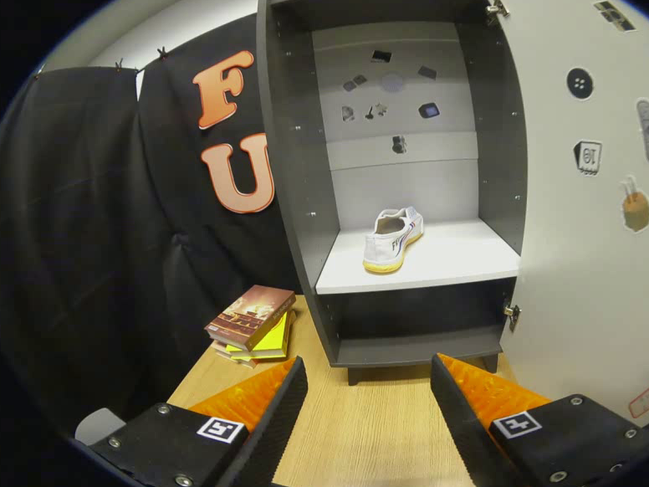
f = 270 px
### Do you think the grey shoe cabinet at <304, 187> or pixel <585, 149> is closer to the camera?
pixel <585, 149>

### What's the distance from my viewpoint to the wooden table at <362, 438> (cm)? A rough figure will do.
38 cm

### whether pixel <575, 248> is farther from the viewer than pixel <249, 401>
yes

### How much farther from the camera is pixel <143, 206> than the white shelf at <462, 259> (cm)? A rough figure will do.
49 cm

